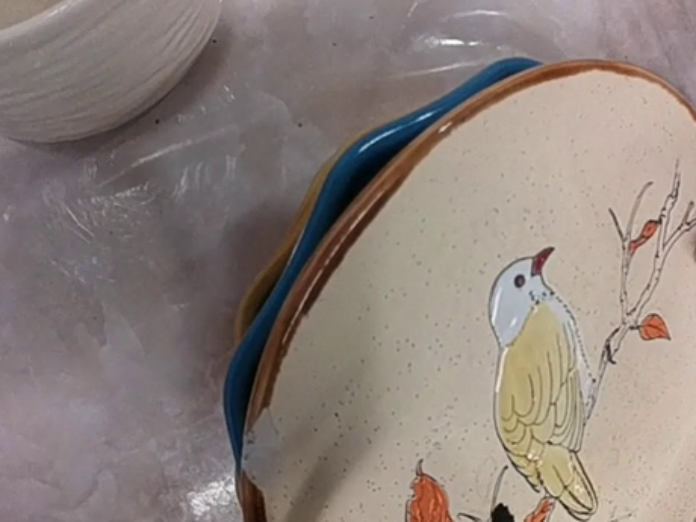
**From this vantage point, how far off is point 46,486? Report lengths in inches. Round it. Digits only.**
6

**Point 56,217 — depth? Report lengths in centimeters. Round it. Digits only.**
16

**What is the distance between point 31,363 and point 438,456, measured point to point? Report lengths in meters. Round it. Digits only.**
0.13

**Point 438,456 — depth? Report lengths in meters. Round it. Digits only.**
0.12

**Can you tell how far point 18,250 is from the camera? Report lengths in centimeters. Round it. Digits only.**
15

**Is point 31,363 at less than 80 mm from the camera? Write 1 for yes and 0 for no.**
0

